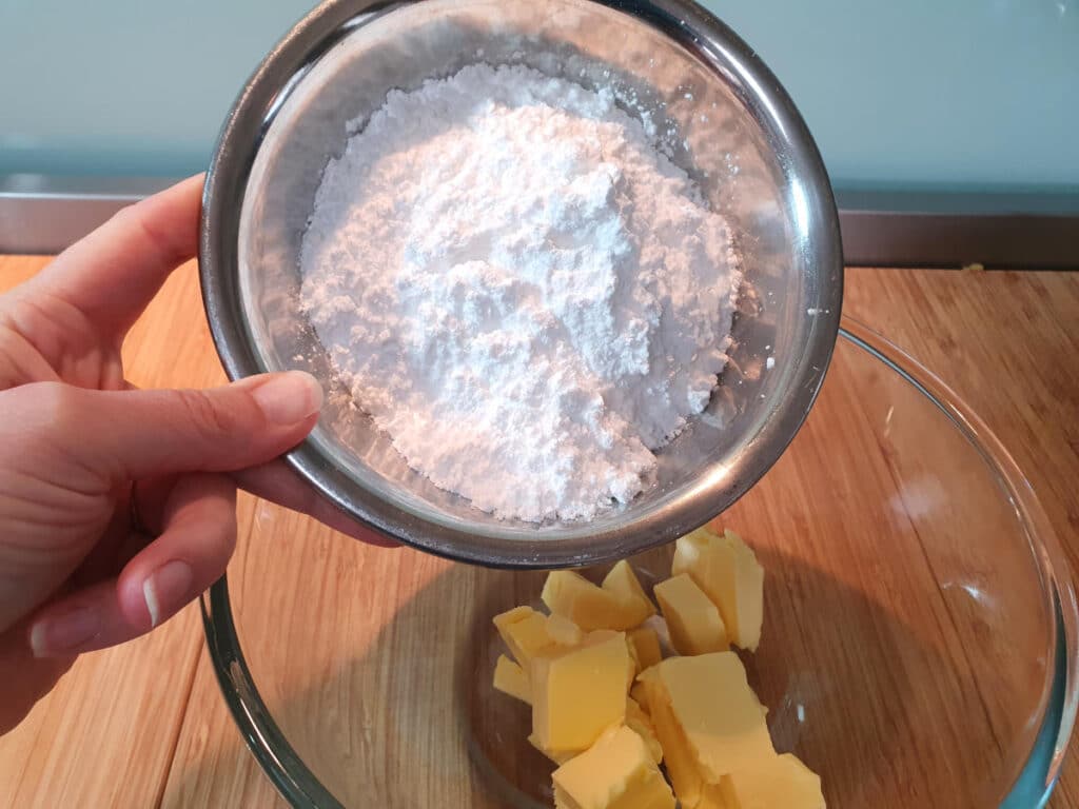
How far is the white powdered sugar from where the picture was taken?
25.6 centimeters
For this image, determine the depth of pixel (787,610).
32.2 centimeters
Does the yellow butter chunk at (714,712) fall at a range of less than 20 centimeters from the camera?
no
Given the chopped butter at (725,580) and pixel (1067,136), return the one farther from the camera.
pixel (1067,136)
